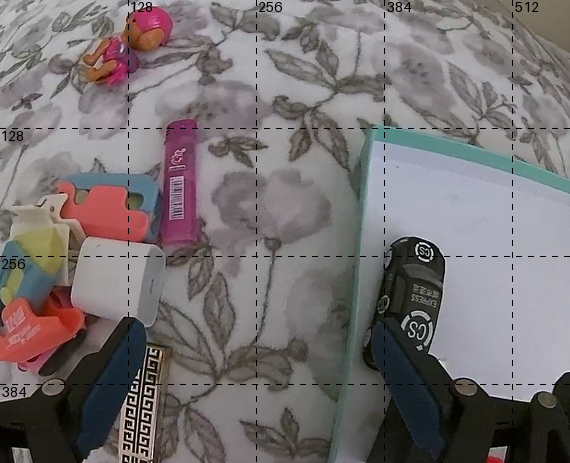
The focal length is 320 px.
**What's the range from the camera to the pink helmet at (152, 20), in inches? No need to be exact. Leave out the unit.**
8

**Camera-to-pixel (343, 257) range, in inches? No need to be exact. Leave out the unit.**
7

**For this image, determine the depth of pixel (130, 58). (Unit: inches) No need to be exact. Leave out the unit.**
8

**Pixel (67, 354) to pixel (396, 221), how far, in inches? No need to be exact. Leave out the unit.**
8

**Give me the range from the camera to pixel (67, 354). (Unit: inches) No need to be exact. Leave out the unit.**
6

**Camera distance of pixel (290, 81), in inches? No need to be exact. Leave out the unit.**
8

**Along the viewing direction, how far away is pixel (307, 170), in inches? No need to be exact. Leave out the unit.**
8

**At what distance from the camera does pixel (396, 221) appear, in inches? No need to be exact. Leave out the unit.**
7

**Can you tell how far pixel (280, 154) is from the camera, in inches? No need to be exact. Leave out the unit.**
8

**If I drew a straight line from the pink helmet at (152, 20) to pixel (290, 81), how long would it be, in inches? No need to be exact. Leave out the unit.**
5

